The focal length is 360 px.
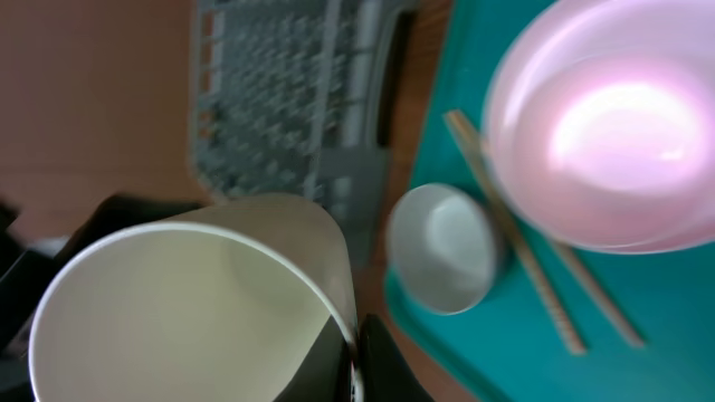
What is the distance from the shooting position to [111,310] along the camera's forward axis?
107 mm

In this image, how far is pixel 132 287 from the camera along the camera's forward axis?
112mm

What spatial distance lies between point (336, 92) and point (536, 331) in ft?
1.02

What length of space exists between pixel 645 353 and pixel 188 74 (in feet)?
2.58

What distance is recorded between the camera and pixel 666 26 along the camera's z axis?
0.720 feet

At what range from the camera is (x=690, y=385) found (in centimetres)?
23.4

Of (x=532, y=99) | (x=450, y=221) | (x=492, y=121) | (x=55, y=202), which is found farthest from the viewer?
(x=55, y=202)

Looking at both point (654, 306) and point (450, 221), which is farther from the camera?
point (450, 221)

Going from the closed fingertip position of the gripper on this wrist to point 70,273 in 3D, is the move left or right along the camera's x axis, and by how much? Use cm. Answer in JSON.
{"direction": "left", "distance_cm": 7.1}

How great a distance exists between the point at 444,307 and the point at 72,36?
75.7 centimetres

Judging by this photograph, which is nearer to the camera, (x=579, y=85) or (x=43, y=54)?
(x=579, y=85)

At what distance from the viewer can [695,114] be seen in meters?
0.22

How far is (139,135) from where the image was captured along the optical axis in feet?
2.44

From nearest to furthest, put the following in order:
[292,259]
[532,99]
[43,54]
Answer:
[292,259] < [532,99] < [43,54]

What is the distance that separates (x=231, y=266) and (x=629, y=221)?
0.26 m

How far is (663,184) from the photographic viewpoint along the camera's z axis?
231mm

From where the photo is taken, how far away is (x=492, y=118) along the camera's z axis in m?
0.31

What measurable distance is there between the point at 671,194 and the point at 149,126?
0.83 m

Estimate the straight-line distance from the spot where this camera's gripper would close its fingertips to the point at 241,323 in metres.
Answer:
0.07

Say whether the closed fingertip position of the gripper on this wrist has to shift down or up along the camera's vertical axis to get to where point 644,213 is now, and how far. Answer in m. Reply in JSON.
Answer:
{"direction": "up", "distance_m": 0.025}

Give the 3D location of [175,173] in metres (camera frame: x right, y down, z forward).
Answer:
(-0.393, -0.057, 0.795)

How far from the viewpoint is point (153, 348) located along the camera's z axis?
117 mm

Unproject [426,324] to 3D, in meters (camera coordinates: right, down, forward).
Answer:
(0.077, 0.134, 0.387)

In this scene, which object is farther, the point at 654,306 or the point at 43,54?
the point at 43,54

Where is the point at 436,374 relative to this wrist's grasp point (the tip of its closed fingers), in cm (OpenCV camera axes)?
(8.7, 15.0, 28.6)

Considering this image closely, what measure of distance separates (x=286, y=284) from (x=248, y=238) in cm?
8.7

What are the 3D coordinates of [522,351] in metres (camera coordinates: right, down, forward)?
(0.146, 0.132, 0.313)
